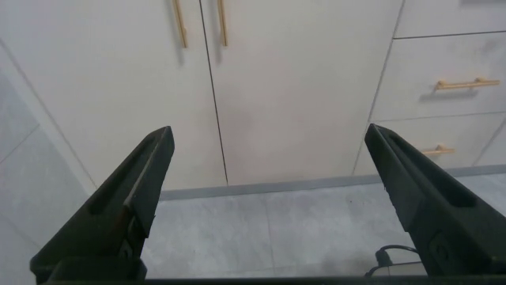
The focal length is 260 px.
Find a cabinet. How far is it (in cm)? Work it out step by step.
Position in the image: (300, 79)
Endpoints: (215, 92), (375, 92)
Size in the image = 375 - 215 = 160 px
Physical size ~ 40.4 cm
Depth = focal length * physical size / size in the image = 260 * 40.4 / 160 = 65.7 cm
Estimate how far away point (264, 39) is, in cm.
54.3
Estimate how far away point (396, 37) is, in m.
0.566
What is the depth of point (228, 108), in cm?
65.0
